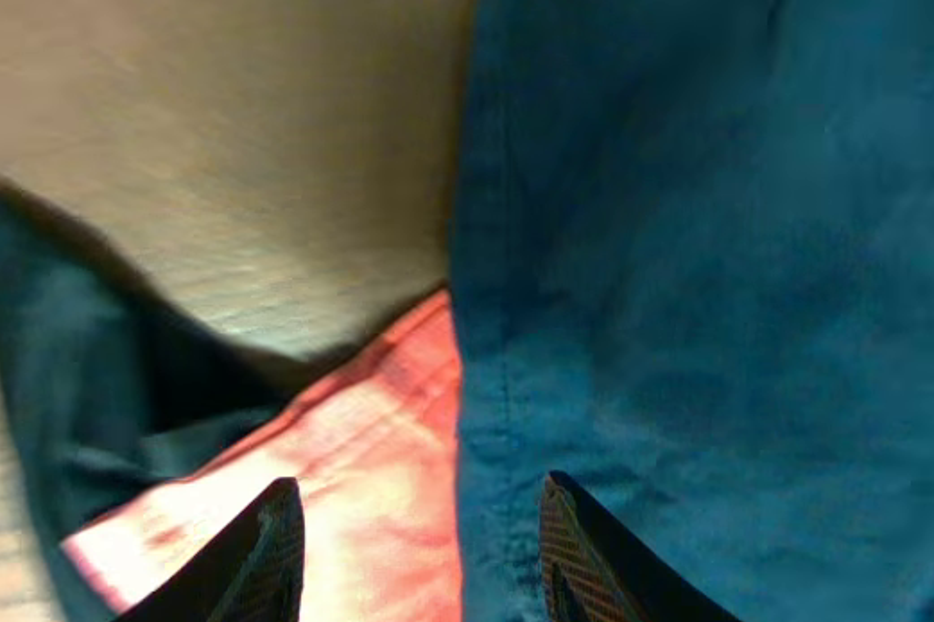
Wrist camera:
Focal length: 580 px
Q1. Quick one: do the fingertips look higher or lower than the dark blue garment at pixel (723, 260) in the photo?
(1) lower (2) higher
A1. 1

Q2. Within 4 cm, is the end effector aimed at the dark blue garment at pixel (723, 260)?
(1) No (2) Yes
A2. 1

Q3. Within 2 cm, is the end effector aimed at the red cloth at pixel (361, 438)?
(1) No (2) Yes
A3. 1

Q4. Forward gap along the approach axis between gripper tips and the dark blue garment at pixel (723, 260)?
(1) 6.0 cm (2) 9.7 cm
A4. 1

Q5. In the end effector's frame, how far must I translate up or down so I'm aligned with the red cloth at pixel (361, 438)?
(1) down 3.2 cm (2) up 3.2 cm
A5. 1

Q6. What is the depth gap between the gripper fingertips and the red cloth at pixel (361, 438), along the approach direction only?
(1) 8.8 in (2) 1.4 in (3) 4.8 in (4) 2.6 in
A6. 4

